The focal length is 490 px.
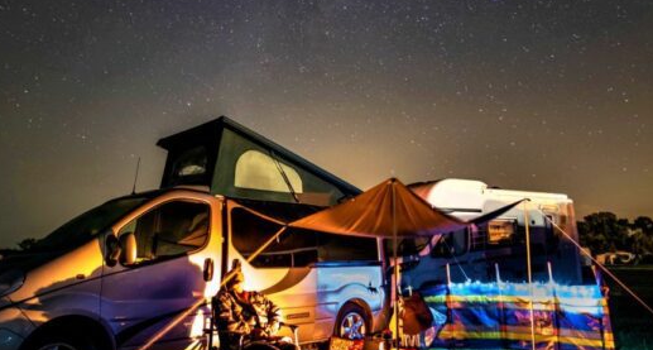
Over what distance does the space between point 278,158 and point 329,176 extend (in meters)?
1.02

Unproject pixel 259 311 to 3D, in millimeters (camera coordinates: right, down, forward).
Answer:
(-706, 1434, 5083)

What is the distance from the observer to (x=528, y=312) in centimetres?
733

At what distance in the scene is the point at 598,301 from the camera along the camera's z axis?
21.7ft

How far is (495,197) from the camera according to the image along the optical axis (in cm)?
1209

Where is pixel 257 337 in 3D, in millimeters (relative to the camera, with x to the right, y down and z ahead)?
(-695, 1625, 4810)

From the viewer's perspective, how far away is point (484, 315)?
7.74 metres

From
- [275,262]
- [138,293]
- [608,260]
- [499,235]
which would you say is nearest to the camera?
[138,293]

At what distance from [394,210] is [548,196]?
895 centimetres

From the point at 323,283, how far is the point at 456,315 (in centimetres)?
243

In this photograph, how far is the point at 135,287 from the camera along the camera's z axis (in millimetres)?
5351

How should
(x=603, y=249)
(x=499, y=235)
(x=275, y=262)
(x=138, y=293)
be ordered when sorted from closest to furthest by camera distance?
(x=138, y=293)
(x=275, y=262)
(x=499, y=235)
(x=603, y=249)

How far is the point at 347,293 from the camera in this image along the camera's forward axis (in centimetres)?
737

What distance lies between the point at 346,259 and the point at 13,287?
4.47m

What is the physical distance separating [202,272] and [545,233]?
30.1 ft

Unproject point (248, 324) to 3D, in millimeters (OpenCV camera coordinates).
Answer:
(-803, 1525, 4939)

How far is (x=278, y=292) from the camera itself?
6532mm

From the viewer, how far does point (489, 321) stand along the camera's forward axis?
303 inches

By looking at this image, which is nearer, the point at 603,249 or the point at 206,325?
the point at 206,325

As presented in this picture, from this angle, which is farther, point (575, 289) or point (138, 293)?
point (575, 289)

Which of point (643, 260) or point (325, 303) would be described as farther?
point (643, 260)

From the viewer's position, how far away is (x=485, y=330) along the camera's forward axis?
7.71 metres

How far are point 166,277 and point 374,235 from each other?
2.63 meters
